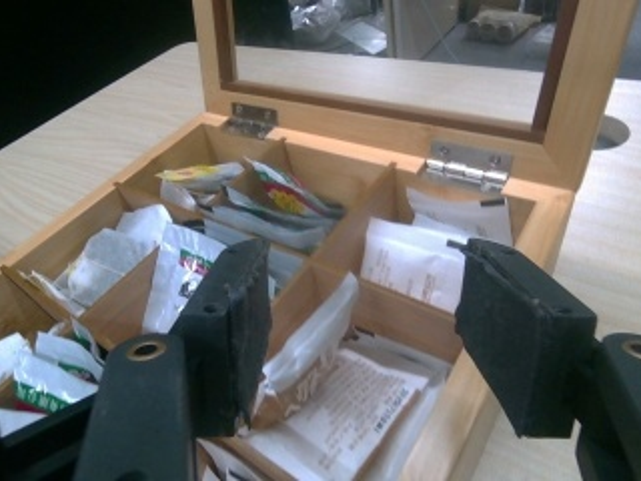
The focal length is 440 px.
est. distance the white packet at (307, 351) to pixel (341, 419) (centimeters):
3.6
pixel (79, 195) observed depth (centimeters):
38.7
